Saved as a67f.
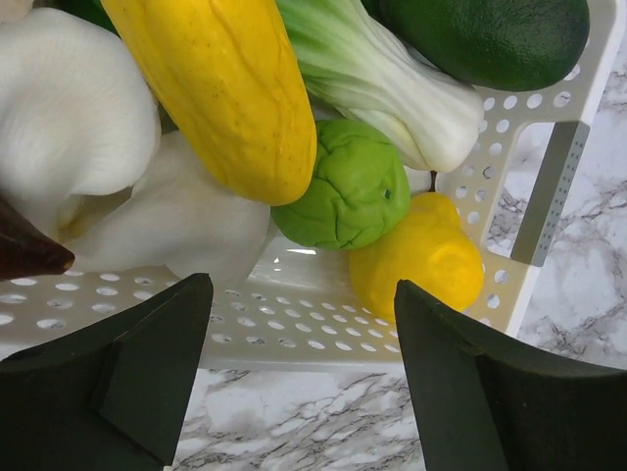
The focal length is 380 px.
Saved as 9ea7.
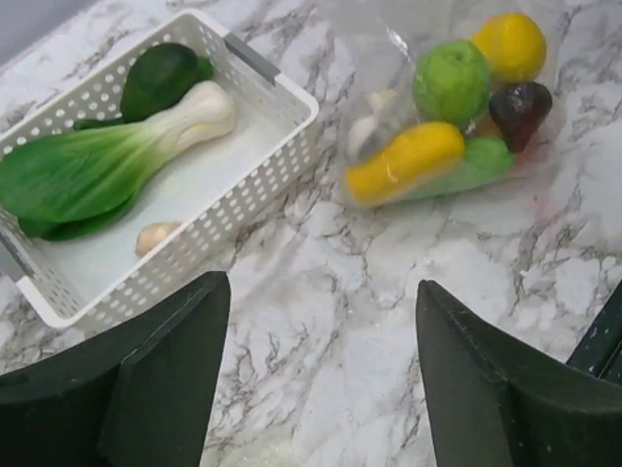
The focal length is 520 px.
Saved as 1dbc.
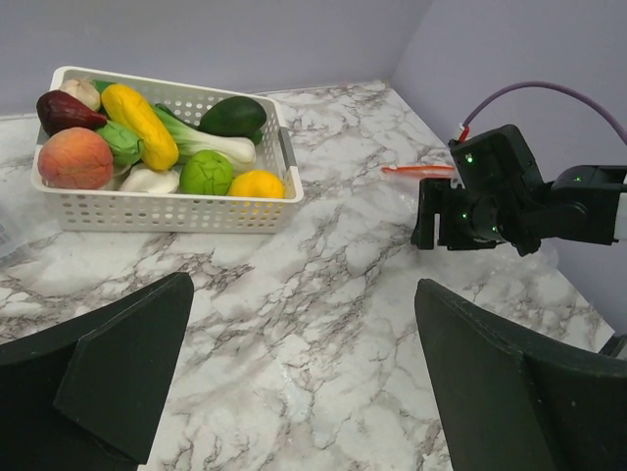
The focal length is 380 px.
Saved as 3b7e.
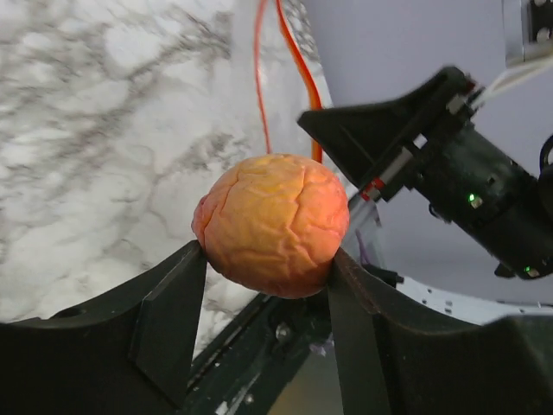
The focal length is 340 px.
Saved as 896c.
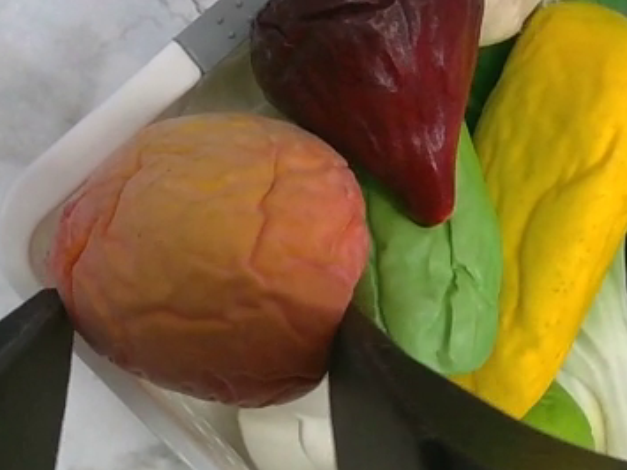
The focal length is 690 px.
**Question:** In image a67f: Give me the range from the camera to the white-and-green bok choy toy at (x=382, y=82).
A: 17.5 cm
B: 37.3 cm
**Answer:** A

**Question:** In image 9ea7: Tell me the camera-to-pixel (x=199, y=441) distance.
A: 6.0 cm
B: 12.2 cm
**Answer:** B

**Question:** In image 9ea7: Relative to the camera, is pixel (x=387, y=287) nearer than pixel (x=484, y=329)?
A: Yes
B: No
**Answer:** B

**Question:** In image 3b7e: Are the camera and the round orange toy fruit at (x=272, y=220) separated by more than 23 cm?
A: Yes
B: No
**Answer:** B

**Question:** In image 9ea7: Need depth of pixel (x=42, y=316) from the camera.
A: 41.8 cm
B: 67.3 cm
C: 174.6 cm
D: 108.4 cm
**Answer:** A

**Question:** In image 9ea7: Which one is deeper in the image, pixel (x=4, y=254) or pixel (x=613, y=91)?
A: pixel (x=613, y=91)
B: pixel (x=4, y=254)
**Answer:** A

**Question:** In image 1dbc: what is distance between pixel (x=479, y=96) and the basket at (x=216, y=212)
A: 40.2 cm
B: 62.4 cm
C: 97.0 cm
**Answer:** B

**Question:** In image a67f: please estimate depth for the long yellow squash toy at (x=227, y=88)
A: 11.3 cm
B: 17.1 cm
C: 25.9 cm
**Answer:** A

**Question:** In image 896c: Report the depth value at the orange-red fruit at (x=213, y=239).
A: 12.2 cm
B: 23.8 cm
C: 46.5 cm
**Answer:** A

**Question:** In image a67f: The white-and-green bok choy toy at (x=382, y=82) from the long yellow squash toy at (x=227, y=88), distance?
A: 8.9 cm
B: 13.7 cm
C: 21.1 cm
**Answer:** A

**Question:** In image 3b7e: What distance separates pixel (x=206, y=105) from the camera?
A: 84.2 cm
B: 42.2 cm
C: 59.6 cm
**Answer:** B

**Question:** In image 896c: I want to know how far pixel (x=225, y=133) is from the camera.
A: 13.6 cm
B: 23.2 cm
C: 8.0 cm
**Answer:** A

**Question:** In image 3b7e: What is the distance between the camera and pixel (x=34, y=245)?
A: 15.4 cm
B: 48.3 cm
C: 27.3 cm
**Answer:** C

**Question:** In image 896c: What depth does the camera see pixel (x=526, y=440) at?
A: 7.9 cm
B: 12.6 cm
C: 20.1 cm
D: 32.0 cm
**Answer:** A

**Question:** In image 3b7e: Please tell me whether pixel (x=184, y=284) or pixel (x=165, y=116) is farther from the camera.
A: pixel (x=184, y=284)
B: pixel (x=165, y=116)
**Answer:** B

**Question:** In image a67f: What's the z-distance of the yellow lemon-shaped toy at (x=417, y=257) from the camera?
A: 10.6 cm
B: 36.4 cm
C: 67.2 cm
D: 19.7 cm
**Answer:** D

